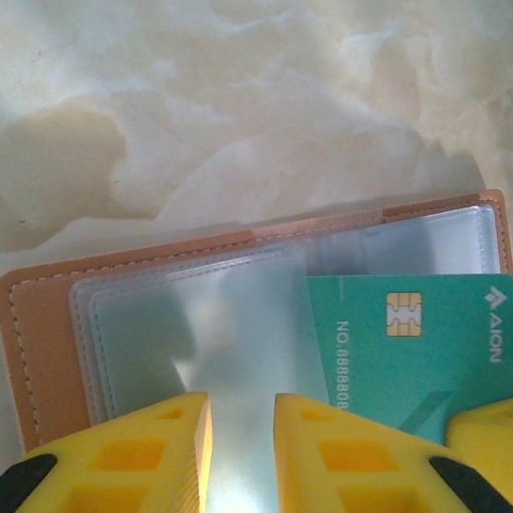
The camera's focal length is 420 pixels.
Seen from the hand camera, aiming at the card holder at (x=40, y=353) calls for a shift up.
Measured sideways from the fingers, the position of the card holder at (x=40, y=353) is 4cm to the left.
